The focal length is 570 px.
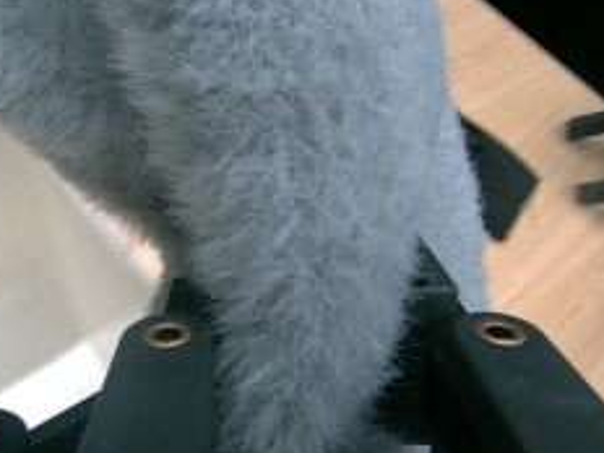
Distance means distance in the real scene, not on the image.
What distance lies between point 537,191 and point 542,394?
49.8 cm

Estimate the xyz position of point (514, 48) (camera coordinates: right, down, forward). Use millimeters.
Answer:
(231, -195, 646)

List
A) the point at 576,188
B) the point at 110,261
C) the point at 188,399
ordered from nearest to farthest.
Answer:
the point at 188,399 → the point at 110,261 → the point at 576,188

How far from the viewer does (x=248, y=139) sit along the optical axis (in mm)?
76

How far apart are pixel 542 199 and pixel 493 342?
19.12 inches

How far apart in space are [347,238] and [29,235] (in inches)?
10.36

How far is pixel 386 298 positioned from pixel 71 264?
226 mm

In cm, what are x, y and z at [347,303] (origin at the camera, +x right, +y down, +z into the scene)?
(0.6, 1.1, 8.3)

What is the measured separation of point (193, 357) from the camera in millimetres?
71

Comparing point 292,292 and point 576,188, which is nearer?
point 292,292

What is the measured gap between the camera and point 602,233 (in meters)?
0.519

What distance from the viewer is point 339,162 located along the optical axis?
82mm

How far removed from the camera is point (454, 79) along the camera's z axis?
0.581m

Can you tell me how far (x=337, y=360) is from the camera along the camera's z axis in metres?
0.082

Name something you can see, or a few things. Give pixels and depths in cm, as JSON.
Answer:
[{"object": "mitten", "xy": [285, 165], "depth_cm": 7.8}]

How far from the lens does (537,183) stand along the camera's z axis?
52.1cm

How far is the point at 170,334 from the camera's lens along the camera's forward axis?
0.078 m

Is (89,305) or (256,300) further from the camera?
(89,305)
